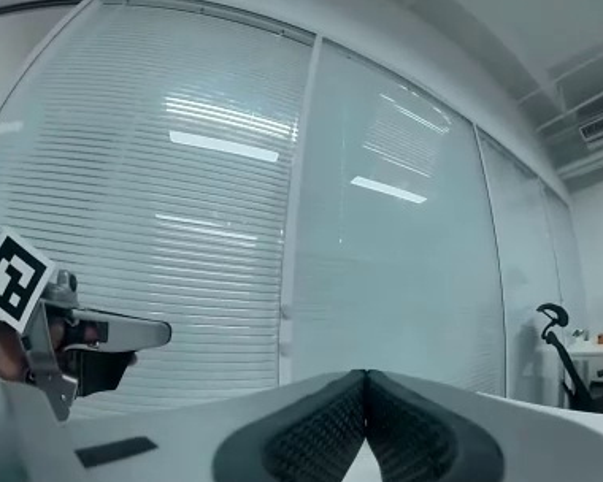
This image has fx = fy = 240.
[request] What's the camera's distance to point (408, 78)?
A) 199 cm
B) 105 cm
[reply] B
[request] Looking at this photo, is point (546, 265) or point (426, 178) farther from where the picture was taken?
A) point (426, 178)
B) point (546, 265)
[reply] B
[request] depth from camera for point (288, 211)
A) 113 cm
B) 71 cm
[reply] B
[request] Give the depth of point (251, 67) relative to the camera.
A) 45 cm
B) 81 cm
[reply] B
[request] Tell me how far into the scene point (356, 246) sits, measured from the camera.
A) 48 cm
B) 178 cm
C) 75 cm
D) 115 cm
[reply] C
